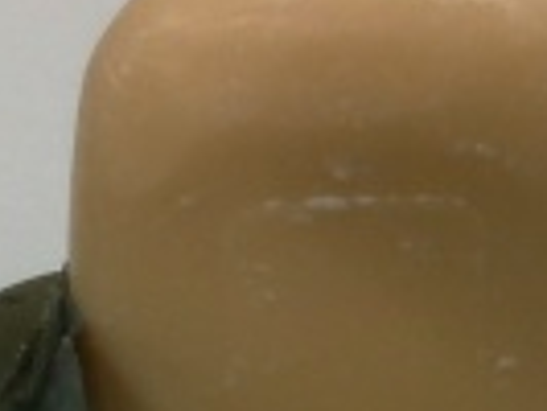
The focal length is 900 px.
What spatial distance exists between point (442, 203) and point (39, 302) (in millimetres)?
40

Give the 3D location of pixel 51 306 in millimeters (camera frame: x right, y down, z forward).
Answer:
(-22, 10, 87)

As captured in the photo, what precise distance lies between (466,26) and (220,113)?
2.2 cm

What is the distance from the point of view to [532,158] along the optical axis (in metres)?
0.076

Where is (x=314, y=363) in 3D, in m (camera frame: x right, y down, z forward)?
(0.004, 0.014, 0.077)

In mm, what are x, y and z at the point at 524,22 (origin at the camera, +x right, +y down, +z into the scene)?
(21, -15, 76)

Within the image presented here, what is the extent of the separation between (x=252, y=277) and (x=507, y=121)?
0.025 m

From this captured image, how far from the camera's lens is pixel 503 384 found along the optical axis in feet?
0.256

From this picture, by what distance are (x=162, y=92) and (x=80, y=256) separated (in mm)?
18

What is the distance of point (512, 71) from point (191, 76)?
1.05 inches

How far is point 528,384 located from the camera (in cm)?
7.8

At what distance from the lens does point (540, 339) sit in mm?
78

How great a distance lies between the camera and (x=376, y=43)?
0.075 m

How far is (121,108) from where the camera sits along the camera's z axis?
0.079m

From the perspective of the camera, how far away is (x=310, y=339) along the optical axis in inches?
3.03

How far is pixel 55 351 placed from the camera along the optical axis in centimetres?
8.3

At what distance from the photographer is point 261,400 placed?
0.256ft
